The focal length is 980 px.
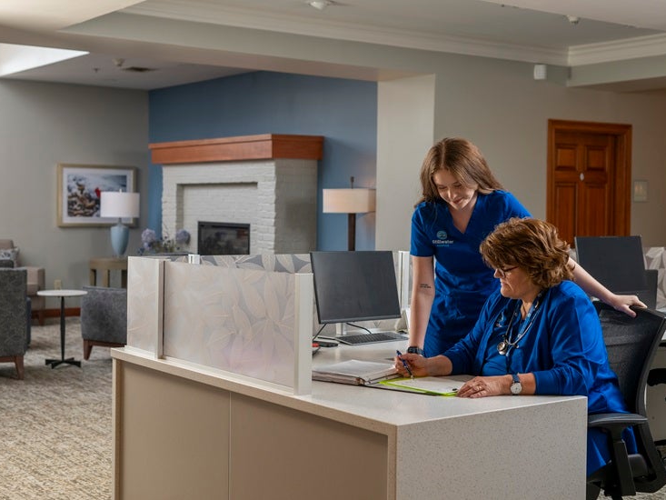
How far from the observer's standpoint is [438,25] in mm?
6645

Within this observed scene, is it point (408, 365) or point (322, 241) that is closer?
point (408, 365)

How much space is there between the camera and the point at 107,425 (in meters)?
5.59

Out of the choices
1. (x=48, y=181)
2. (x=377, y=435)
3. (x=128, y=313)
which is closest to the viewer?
(x=377, y=435)

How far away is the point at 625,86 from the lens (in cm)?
768

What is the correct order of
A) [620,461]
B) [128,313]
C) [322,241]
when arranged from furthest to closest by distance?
1. [322,241]
2. [128,313]
3. [620,461]

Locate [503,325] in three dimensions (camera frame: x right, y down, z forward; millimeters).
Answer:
(518, 228, 2964)

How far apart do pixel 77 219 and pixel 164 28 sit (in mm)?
5674

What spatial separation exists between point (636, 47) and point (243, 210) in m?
4.11

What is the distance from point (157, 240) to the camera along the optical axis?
10.6 meters

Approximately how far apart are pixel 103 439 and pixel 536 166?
4069 millimetres

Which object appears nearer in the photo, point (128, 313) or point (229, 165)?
point (128, 313)

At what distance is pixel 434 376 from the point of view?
3.01 metres

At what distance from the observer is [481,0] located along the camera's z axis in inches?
209

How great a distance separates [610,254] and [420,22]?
241cm

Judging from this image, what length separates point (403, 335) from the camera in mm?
4369

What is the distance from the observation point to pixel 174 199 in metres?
10.7

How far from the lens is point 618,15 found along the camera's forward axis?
16.8 feet

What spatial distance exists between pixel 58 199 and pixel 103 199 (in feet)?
2.52

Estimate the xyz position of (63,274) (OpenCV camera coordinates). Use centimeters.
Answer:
(-310, 28, 1117)

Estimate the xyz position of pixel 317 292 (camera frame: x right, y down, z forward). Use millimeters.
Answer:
(-66, 179, 4140)

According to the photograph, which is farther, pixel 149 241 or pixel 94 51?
pixel 149 241

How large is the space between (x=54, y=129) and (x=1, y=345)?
478 centimetres
